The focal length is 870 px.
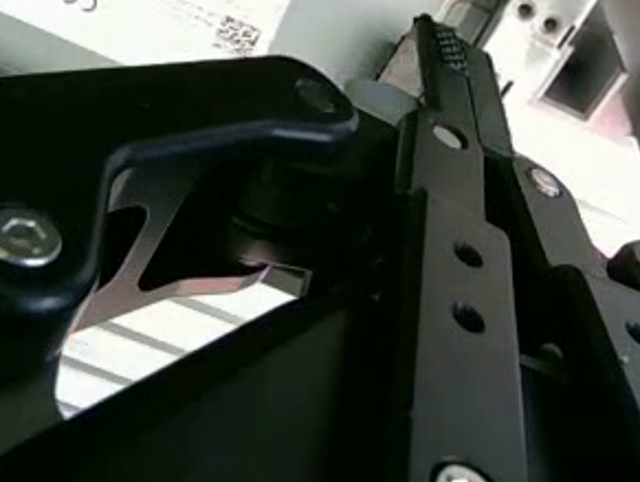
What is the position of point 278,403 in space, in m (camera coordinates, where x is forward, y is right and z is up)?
(0.077, -0.003, -0.014)

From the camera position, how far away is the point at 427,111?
12.7 cm

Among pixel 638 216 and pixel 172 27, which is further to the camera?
pixel 638 216

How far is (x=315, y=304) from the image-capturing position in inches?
3.56

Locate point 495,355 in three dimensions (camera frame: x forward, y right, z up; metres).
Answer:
(0.081, 0.016, -0.010)

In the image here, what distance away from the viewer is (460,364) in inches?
3.07

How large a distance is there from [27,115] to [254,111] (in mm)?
27

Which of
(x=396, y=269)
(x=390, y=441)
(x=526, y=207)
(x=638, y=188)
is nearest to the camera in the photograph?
(x=390, y=441)

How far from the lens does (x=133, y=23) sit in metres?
0.219

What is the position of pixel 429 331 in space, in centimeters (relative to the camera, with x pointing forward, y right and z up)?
(8.0, 1.0, -0.8)

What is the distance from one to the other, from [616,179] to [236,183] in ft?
1.148

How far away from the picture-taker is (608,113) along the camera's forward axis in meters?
0.393

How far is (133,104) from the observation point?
9.7 cm

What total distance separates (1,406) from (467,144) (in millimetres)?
73

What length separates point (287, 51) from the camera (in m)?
0.220

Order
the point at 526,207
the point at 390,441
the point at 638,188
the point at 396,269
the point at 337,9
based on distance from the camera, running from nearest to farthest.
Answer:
the point at 390,441 → the point at 396,269 → the point at 526,207 → the point at 337,9 → the point at 638,188

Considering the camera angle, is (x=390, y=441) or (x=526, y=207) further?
(x=526, y=207)

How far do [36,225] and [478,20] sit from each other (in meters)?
0.155

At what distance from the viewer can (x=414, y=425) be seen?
6.9 cm

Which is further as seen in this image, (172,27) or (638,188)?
(638,188)

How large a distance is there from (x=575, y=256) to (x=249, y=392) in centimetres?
5.0

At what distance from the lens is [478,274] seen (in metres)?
0.092
